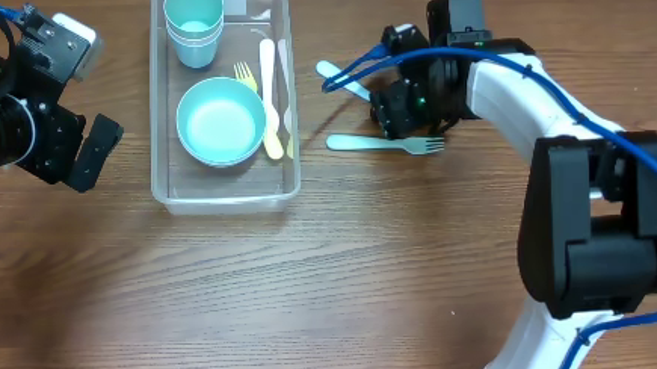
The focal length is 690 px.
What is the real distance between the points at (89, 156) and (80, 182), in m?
0.03
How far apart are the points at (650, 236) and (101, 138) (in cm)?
42.7
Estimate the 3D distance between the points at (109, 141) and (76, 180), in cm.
4.6
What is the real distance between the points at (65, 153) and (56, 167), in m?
0.01
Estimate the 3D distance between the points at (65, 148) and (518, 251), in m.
0.38
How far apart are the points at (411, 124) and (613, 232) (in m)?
0.37
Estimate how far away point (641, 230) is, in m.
0.50
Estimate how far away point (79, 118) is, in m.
0.56
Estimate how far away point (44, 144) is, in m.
0.57
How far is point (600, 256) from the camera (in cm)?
50.0
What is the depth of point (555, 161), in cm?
49.5
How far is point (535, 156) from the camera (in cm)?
51.6
